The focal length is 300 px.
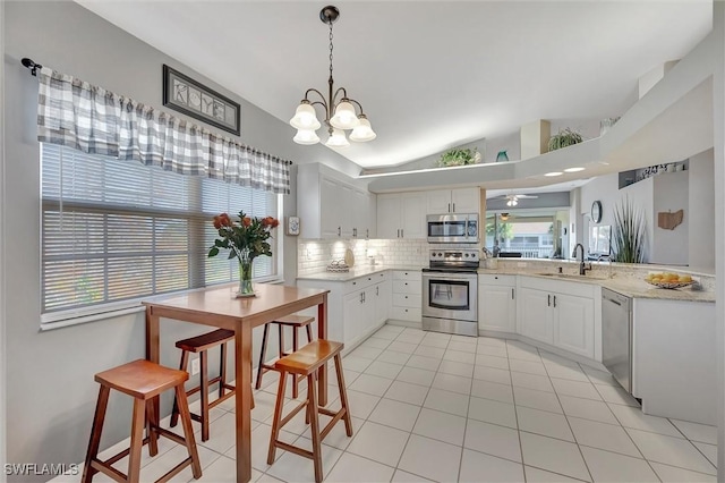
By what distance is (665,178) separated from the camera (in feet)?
14.5

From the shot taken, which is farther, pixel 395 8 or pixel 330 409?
pixel 330 409

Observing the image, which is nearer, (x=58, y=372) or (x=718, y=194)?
(x=718, y=194)

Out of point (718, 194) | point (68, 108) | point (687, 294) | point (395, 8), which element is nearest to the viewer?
point (718, 194)

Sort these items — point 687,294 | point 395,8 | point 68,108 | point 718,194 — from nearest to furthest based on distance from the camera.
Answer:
point 718,194, point 68,108, point 395,8, point 687,294

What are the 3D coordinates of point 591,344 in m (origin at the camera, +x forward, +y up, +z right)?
(3.08, -1.07, 2.38)

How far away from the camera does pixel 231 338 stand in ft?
7.45

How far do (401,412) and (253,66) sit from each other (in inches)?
121

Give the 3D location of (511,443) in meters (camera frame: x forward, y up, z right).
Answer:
(1.97, -1.35, 0.99)

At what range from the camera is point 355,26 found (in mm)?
2119

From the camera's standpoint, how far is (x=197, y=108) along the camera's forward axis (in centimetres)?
243

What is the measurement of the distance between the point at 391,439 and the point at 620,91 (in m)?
4.09

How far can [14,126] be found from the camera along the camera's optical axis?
1518mm

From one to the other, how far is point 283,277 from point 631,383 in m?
3.31

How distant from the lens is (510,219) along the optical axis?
9.66 meters

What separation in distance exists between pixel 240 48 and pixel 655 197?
584 centimetres

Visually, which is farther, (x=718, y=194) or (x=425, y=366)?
(x=425, y=366)

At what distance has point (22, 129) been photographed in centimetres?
154

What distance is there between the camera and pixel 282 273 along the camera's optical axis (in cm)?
337

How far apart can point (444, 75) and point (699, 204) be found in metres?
3.40

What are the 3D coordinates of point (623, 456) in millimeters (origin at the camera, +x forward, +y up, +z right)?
(1855, -1344, 1635)

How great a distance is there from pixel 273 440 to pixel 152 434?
78cm

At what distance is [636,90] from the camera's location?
10.4ft
